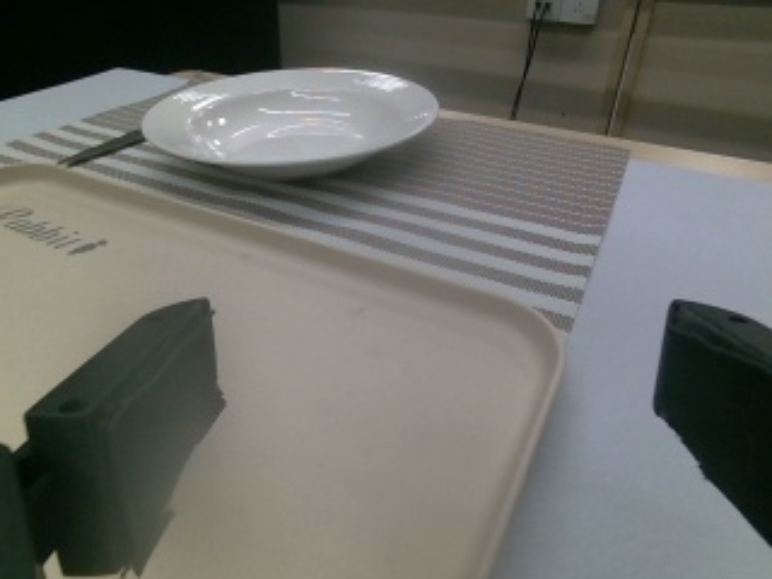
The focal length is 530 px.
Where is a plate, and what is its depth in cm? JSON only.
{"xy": [290, 124], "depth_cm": 42.9}
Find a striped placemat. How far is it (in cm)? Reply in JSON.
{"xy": [478, 206], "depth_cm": 32.5}
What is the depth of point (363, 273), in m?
0.257
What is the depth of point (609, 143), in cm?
42.4
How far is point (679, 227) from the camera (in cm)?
30.6
